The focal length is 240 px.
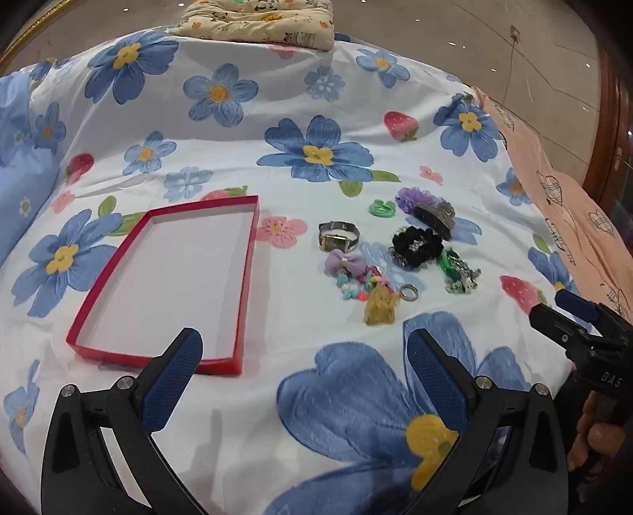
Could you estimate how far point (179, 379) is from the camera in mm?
81

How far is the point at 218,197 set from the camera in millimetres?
420

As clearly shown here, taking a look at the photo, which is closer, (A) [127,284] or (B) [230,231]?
(A) [127,284]

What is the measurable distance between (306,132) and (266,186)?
0.793ft

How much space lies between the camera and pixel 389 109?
0.58 m

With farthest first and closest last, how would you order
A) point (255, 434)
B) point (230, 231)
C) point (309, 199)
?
point (309, 199)
point (230, 231)
point (255, 434)

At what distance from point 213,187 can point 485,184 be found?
2.355 ft

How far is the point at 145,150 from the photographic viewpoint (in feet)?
1.52

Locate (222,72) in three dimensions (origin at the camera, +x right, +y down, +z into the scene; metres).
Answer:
(-0.199, -0.455, 0.437)

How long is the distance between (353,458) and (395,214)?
0.38 m

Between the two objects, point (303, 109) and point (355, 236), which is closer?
point (355, 236)

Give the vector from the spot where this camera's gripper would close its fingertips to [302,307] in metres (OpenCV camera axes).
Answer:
(-0.003, 0.014, 0.122)

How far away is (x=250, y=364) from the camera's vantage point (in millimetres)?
193

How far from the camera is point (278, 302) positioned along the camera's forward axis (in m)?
0.26

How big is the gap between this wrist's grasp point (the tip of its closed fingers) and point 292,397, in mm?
66

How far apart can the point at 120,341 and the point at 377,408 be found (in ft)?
0.87

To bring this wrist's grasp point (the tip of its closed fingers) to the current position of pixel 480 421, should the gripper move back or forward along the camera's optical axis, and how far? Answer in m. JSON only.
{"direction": "back", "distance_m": 0.086}

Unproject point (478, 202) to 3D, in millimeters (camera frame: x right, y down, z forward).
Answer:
(478, -161, 537)

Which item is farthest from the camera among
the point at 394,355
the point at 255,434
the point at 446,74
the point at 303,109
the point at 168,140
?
the point at 446,74

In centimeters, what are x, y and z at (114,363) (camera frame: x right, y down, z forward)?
(-18.3, 9.9, 16.6)

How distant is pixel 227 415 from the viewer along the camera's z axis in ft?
0.46

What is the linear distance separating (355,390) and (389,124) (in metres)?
0.68

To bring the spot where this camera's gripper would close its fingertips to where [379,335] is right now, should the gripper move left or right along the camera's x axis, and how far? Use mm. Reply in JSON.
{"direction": "right", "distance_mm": 65}

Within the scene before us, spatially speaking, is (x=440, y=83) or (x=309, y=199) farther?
(x=440, y=83)

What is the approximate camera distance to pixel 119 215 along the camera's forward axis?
0.37m

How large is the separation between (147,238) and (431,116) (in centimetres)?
80.1

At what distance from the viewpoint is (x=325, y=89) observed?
535mm
